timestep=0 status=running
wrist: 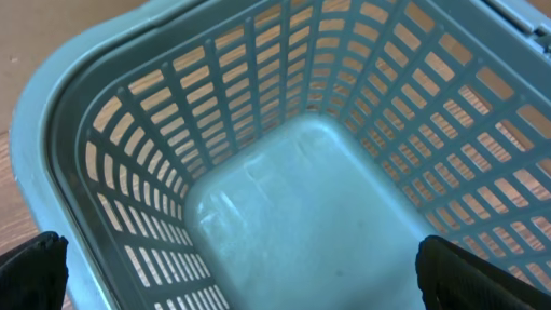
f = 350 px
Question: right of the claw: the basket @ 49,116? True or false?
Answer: false

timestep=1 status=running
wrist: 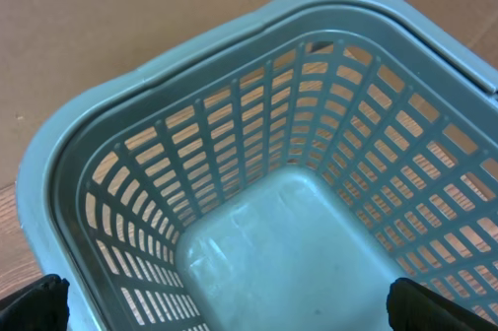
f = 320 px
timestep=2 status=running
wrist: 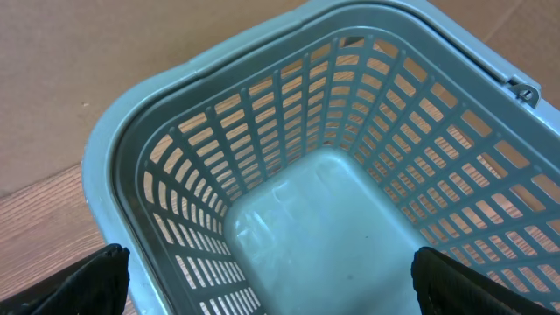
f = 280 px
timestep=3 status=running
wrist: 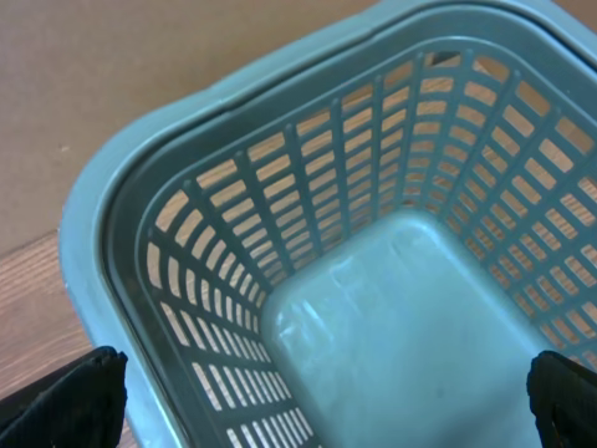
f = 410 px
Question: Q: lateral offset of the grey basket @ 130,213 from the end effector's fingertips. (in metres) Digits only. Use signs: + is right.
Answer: -0.106

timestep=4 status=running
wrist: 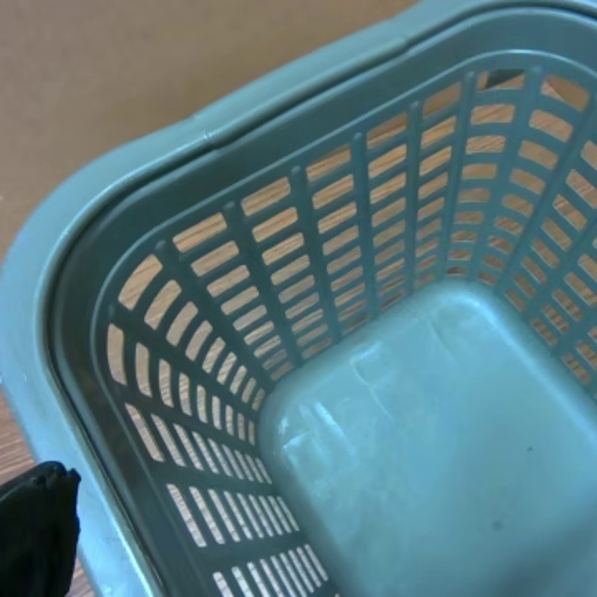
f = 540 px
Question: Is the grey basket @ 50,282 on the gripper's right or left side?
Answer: left

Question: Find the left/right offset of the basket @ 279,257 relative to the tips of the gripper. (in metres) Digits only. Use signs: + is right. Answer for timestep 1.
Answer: +0.054

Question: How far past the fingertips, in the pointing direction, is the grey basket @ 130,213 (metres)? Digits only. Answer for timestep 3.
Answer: 0.115

